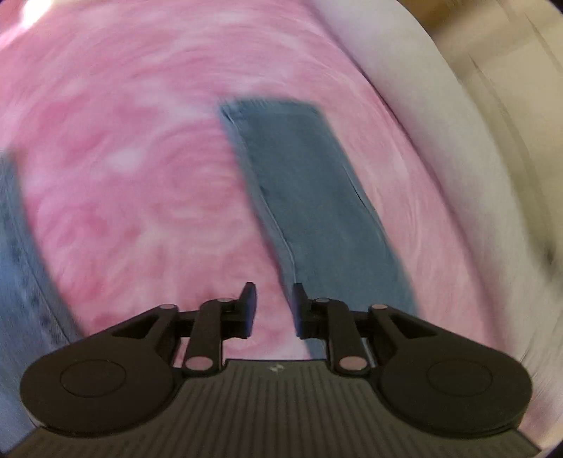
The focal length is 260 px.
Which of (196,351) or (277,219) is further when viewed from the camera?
(277,219)

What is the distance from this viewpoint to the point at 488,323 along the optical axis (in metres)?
0.50

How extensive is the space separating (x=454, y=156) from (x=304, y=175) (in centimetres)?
33.3

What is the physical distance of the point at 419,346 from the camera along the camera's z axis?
6.6 cm

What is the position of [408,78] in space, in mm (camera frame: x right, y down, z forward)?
(221, -278, 382)

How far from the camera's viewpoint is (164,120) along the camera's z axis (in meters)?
0.21

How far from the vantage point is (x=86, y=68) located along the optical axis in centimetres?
16.9

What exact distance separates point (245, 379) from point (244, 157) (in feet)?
0.71

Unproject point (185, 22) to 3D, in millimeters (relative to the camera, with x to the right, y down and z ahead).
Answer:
(-131, -279, 252)

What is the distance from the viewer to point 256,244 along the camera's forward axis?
0.735ft

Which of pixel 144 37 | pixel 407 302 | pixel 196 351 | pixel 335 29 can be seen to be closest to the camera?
pixel 196 351

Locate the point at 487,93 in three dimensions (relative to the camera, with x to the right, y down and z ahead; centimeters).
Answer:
(122.2, -84.6, 108.1)

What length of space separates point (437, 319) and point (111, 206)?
1.443 ft

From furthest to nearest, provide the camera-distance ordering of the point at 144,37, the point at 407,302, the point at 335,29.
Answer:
the point at 335,29 → the point at 407,302 → the point at 144,37

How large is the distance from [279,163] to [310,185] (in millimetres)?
40

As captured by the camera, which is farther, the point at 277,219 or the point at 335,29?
the point at 335,29

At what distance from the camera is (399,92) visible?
0.40 m

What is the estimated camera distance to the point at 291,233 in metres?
0.25

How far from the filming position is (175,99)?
0.719 feet

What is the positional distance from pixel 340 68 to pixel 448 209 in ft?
1.11

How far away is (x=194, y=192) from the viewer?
20.7cm

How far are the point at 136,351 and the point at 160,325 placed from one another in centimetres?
1.8

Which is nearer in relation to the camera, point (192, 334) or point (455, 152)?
point (192, 334)
